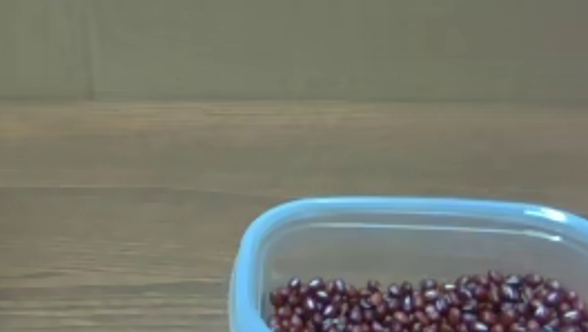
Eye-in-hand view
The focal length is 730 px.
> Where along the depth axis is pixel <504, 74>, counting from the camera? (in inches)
24.3 in.
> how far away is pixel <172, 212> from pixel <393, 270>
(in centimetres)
16.6 cm.
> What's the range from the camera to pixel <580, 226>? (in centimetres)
34.3 cm.
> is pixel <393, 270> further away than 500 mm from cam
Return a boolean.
False
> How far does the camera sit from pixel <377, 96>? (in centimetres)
62.7 cm.
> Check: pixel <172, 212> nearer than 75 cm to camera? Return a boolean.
True
